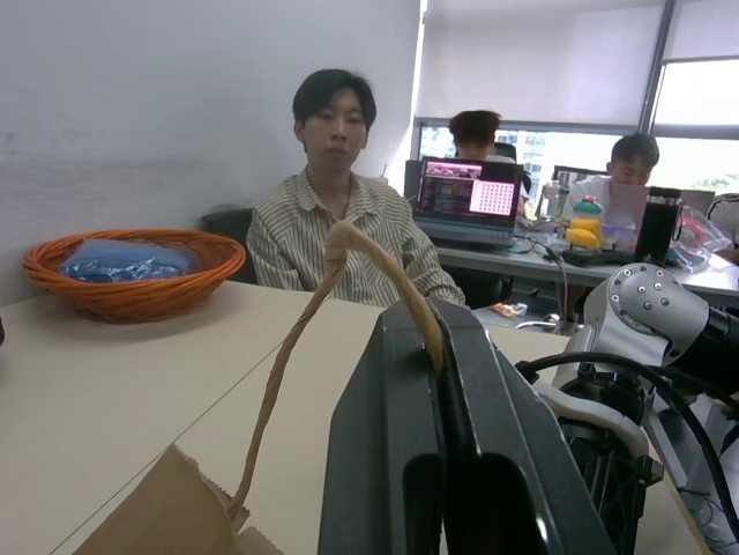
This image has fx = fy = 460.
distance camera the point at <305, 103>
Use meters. 0.932 m.
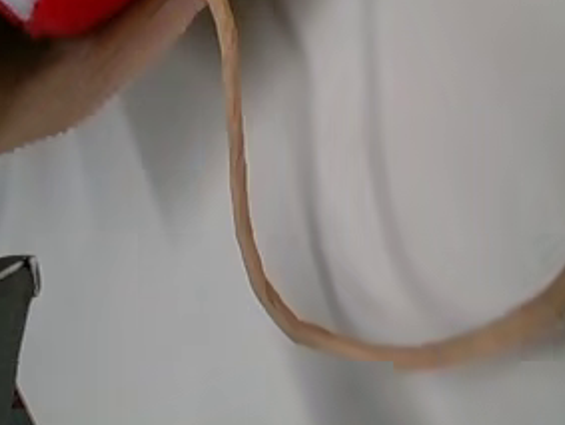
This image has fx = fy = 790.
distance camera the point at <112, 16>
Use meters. 0.167 m.
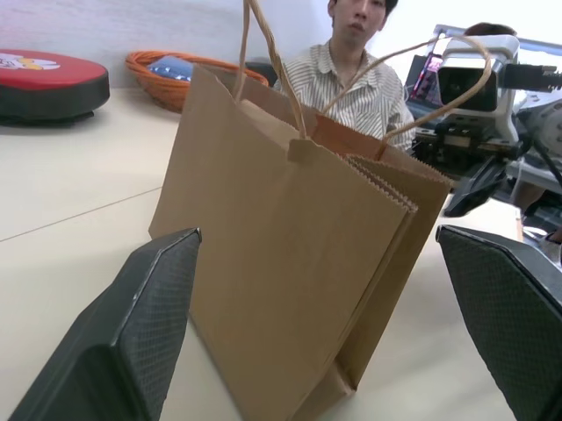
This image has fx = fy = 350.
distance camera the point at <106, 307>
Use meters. 0.061 m.
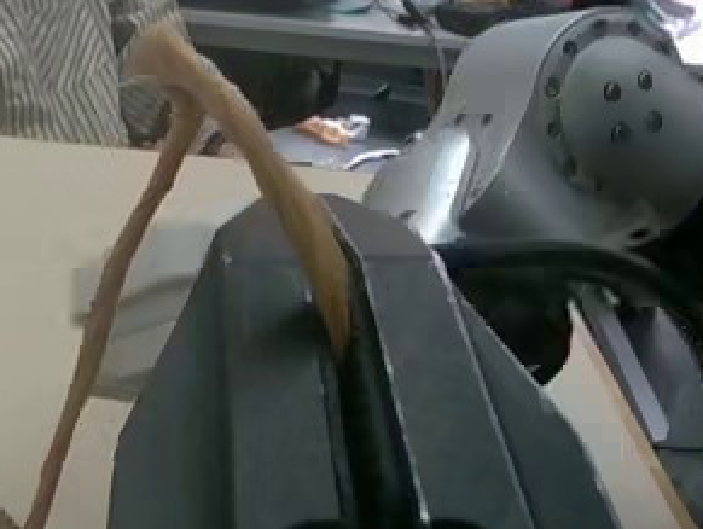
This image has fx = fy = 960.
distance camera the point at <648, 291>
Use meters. 0.231 m.
